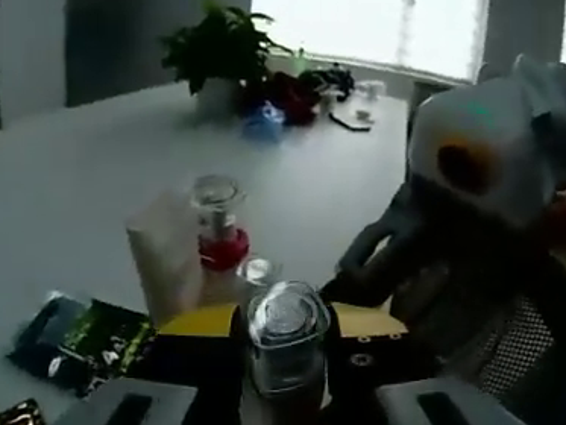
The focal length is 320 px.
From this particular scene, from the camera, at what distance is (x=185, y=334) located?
0.294 ft

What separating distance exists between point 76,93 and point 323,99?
289.6 centimetres

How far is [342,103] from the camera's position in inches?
50.68

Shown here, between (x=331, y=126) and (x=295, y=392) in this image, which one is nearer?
(x=295, y=392)

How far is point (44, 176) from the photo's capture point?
513mm

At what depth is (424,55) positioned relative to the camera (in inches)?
77.69

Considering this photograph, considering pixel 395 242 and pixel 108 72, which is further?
pixel 108 72

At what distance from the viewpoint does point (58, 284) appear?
304 mm

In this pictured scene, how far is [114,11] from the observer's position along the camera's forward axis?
2.28 metres

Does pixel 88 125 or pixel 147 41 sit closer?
pixel 88 125

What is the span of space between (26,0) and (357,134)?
2670 millimetres

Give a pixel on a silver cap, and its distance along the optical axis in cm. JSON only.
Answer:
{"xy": [284, 339], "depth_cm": 9.9}

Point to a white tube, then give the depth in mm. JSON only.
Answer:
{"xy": [164, 255], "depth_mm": 145}

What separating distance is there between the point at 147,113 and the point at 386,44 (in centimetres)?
184.0

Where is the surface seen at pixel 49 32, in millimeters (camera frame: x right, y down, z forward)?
(-1987, -1436, 1848)

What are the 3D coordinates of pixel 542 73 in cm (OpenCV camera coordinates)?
(12.3, -5.9, 10.3)

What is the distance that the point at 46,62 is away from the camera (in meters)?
1.96

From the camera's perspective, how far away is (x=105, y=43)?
2.44 meters

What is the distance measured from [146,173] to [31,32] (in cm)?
246.6

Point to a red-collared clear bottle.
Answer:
(219, 220)
